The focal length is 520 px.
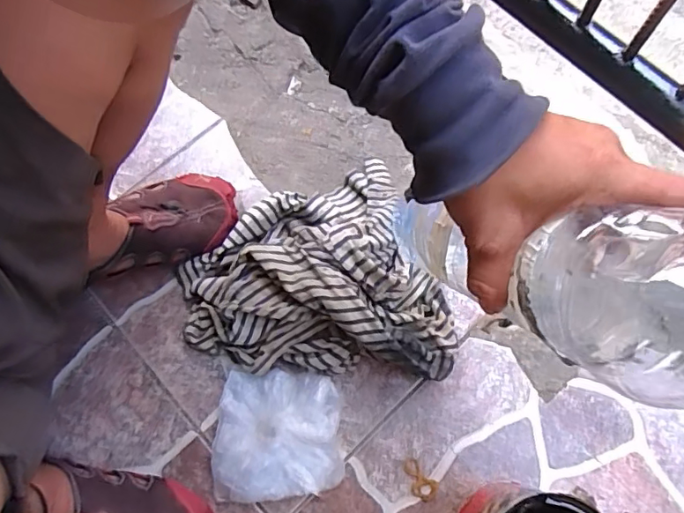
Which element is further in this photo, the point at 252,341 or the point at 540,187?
the point at 252,341

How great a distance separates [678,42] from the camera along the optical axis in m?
0.852

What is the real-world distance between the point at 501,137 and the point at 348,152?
1.412 feet

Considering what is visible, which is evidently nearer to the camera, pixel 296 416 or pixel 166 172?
pixel 296 416

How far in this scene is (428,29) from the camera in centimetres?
22.2

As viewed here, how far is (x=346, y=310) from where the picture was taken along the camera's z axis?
483 mm

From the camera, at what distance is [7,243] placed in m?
0.358

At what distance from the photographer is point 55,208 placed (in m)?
0.362

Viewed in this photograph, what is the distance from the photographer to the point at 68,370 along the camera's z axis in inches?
22.33

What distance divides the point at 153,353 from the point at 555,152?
1.545ft

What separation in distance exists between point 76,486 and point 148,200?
0.970 feet

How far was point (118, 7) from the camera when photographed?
11.20 inches

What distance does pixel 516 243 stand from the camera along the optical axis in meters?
0.257

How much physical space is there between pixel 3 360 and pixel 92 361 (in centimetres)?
21.3

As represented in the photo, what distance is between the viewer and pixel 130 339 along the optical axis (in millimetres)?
574

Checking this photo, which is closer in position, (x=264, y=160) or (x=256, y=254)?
(x=256, y=254)

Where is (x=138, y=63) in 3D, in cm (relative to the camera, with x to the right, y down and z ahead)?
(-12.5, -11.9, 32.3)

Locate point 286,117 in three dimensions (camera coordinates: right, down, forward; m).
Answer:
(-0.072, -0.178, 0.671)

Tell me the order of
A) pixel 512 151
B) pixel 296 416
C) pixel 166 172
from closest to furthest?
pixel 512 151 → pixel 296 416 → pixel 166 172

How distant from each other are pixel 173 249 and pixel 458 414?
1.131 ft

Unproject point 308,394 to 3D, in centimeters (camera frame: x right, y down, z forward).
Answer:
(-3.3, 13.7, 52.1)

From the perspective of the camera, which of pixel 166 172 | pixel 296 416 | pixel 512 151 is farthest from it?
pixel 166 172

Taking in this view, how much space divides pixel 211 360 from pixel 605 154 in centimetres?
43.9
